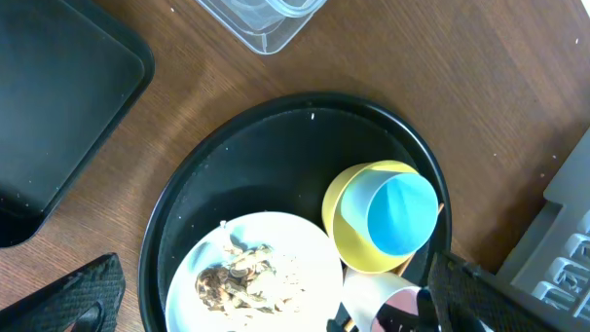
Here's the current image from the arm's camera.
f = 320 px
To get rid of the light-blue cup with a single half-width crop, which side should I cut away, left or right?
A: left
B: right
-> B
If the camera pans left, will the light-blue cup drift toward the middle of the frame?
A: yes
B: no
-> B
